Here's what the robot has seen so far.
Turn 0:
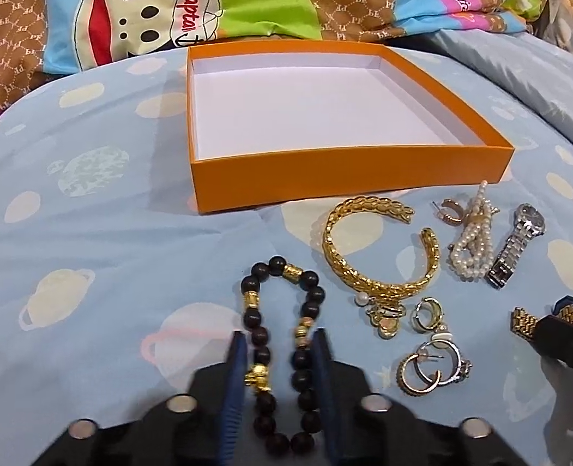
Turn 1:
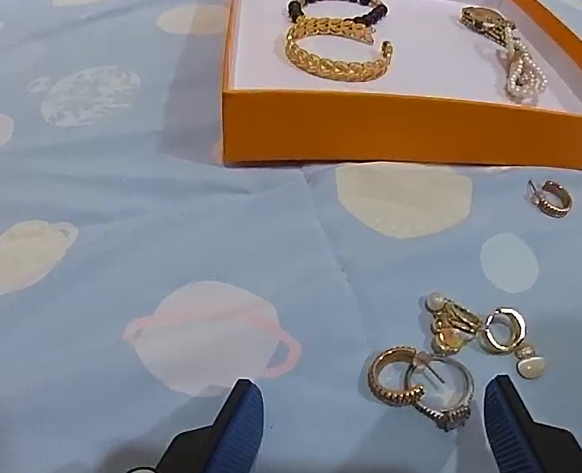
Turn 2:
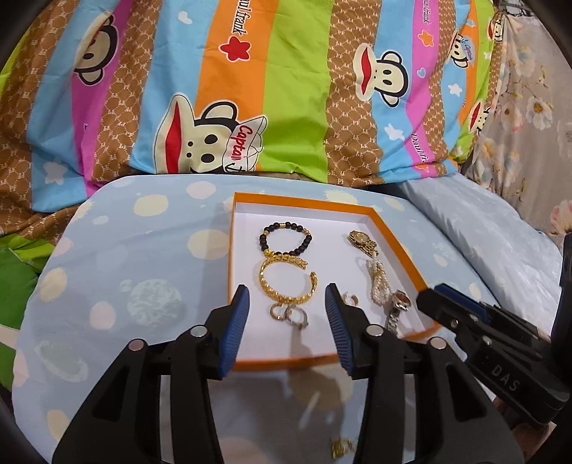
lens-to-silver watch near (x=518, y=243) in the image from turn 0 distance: 164 millimetres
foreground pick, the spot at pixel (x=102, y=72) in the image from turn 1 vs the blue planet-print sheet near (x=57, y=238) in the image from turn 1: The blue planet-print sheet near (x=57, y=238) in the image from turn 1
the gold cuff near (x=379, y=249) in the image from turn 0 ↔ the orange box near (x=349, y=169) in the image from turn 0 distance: 44 millimetres
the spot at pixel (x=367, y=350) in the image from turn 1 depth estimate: 140 millimetres
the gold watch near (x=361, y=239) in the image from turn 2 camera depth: 281 millimetres
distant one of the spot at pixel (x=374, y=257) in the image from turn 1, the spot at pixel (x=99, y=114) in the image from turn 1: The spot at pixel (x=99, y=114) in the image from turn 1
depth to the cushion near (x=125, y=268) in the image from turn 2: 181 millimetres
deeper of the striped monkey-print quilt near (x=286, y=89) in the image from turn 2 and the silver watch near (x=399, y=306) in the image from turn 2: The striped monkey-print quilt
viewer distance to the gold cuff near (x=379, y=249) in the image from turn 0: 162 millimetres
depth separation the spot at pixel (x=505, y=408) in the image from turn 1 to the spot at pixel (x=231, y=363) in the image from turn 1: 44 millimetres
